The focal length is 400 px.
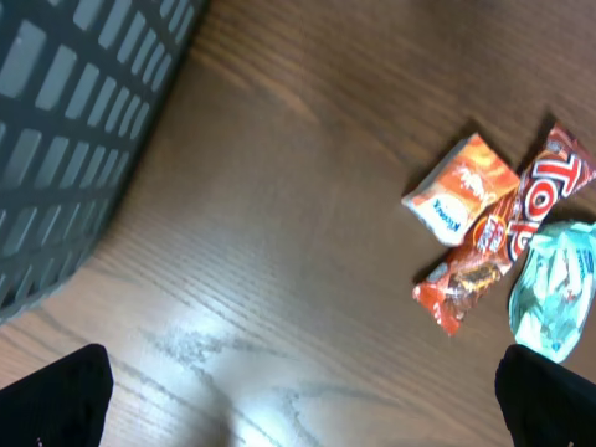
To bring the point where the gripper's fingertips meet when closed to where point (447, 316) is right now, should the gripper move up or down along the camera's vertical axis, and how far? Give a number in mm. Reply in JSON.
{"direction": "down", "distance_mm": 40}

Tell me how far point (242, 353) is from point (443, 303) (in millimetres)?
171

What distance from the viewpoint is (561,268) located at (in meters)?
0.308

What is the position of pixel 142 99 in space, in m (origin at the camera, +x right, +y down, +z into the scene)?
(-0.102, -0.081, 0.264)

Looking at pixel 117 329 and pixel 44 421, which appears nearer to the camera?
pixel 44 421

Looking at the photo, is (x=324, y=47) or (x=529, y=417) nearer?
(x=529, y=417)

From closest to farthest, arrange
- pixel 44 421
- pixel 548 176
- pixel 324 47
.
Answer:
pixel 44 421 < pixel 548 176 < pixel 324 47

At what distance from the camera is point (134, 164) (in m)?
0.333

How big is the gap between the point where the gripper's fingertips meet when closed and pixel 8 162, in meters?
0.141

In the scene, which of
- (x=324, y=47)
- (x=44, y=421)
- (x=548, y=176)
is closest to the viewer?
(x=44, y=421)

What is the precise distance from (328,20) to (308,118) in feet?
0.265

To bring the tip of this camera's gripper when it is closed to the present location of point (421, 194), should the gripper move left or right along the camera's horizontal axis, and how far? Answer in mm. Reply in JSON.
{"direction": "right", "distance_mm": 92}

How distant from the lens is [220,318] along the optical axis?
340mm

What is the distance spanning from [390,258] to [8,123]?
0.271 metres

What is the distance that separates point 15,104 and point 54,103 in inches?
0.92

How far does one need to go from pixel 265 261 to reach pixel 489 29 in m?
0.265

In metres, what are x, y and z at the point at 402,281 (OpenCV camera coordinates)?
(0.088, 0.048, 0.336)

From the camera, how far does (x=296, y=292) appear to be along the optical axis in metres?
0.338

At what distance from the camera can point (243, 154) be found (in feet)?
1.089

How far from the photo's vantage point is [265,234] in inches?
13.20

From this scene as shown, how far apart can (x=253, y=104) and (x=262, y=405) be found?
0.830 ft

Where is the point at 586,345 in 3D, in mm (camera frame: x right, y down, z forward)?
(246, 104, 338)

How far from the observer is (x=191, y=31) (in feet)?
1.035

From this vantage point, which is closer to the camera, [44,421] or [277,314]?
[44,421]

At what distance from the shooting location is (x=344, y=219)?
334 millimetres

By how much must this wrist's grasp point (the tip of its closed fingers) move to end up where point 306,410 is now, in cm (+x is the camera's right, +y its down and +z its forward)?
(0.7, 12.6, 24.8)

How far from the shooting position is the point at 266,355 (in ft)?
1.119
